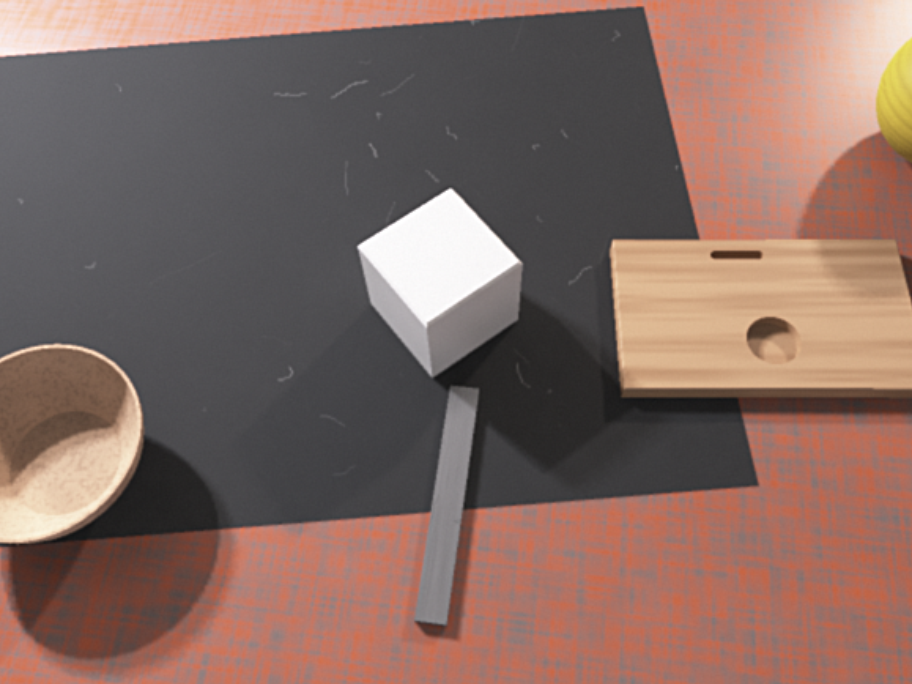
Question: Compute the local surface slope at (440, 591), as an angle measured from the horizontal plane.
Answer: 0 degrees.

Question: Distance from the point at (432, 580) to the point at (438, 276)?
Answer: 12 cm.

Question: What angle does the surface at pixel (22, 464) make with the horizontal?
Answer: 0 degrees.

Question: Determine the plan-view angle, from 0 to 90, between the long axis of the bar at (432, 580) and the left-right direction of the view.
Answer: 82 degrees.

